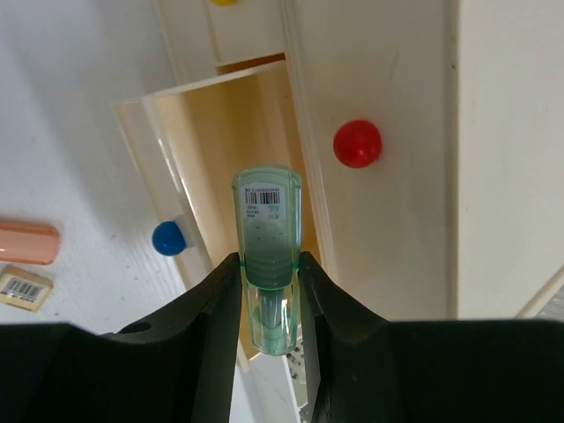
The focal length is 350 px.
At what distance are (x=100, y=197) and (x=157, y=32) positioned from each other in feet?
0.446

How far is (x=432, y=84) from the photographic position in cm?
10.8

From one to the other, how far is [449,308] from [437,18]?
4.13 inches

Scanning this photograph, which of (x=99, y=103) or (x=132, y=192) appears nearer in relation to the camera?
(x=99, y=103)

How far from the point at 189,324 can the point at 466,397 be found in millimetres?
57

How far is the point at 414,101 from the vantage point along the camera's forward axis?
116 mm

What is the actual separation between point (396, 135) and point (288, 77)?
6.9 cm

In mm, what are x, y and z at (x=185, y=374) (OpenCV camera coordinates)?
(-17, 27, 59)

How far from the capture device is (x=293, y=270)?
140mm

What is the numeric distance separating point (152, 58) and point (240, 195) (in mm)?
199

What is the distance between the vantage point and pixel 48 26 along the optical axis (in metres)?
0.228

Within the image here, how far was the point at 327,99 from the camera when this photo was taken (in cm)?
14.9

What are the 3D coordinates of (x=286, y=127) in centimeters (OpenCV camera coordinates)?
(0.2, -5.9, 23.8)

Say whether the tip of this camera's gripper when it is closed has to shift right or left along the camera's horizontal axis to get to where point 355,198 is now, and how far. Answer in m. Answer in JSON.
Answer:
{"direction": "right", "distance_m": 0.038}

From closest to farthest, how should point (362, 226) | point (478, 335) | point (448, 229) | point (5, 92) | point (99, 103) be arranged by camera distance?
point (478, 335) < point (448, 229) < point (362, 226) < point (5, 92) < point (99, 103)

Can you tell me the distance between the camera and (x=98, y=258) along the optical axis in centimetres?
28.1

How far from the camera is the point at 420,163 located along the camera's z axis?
0.405ft

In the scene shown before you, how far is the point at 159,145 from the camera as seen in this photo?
143 mm

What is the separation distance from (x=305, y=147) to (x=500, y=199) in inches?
3.47

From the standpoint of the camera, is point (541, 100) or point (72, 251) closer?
point (541, 100)

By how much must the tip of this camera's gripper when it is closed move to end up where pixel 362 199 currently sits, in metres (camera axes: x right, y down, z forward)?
(0.041, -0.026, 0.008)

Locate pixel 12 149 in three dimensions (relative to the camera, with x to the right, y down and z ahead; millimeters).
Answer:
(-183, -44, 233)

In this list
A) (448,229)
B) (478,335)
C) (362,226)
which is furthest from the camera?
(362,226)

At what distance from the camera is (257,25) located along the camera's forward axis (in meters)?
0.168

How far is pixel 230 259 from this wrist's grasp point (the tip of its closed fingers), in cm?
2.3

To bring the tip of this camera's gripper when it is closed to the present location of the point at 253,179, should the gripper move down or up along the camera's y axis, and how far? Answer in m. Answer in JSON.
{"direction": "up", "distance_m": 0.032}

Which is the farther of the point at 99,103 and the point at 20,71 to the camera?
the point at 99,103
